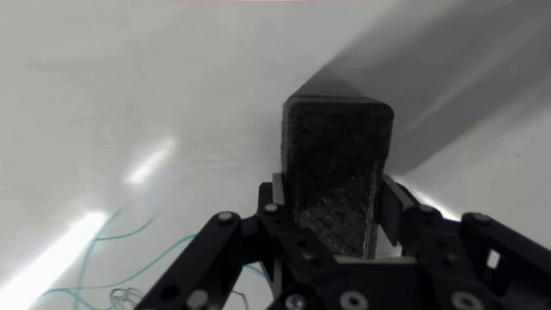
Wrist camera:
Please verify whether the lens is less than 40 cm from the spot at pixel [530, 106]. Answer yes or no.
yes
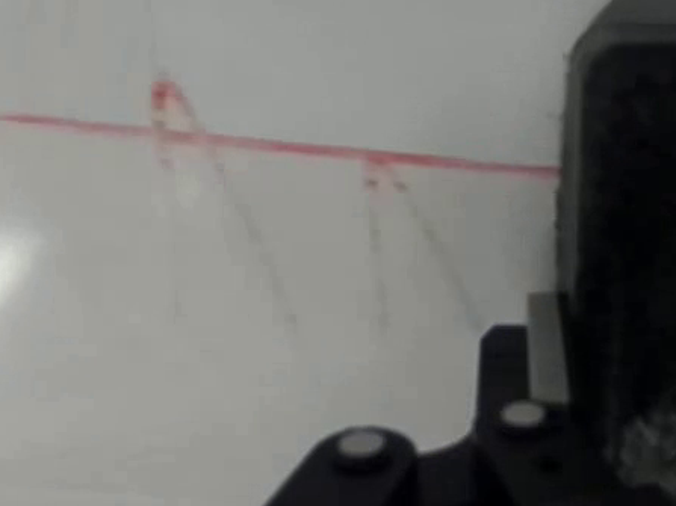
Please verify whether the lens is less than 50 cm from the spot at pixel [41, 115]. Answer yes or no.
yes
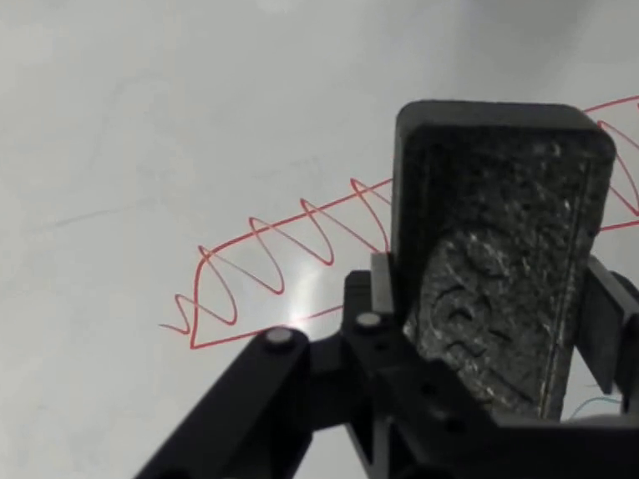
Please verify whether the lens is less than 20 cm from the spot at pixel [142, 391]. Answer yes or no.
no
